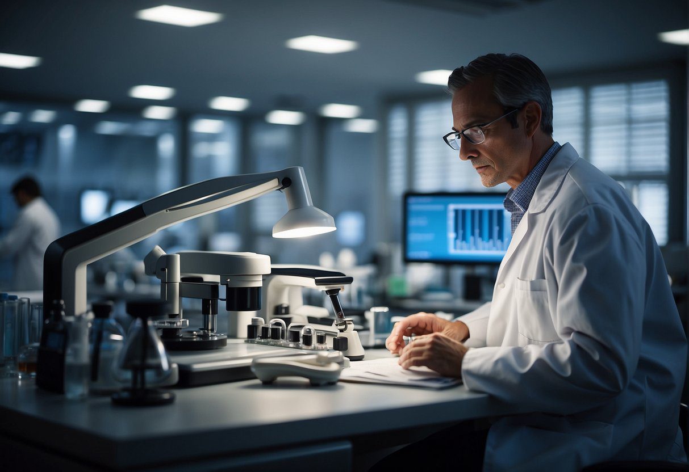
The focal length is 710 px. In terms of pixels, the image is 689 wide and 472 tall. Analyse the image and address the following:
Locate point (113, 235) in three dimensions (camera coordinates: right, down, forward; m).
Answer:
(-0.55, 0.00, 1.71)

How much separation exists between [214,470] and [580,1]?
13.8 feet

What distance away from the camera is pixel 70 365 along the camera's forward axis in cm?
138

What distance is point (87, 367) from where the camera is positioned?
4.55ft

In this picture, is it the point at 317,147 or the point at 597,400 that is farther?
the point at 317,147

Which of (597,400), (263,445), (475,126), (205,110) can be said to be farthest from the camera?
(205,110)

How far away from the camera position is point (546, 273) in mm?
1564

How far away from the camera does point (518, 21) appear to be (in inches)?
195

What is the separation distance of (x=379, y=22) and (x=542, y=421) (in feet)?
12.9

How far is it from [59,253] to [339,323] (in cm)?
69

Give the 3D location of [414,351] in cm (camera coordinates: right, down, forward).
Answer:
(15, 25, 157)

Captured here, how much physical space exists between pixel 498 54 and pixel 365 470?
3.68 ft

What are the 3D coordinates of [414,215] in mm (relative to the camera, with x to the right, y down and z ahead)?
(420, -124, 4262)

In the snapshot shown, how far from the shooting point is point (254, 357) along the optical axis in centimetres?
159

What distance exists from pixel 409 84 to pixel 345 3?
9.15 feet

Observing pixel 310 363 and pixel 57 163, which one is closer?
pixel 310 363

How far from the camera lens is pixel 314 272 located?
196 cm

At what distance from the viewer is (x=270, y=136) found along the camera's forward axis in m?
9.30

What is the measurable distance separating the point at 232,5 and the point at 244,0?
13 cm

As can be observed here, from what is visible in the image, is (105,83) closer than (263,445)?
No

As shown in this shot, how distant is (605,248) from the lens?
1.42 m

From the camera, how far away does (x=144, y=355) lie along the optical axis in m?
1.34

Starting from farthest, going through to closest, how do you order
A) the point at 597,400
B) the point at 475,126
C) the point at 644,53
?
the point at 644,53, the point at 475,126, the point at 597,400
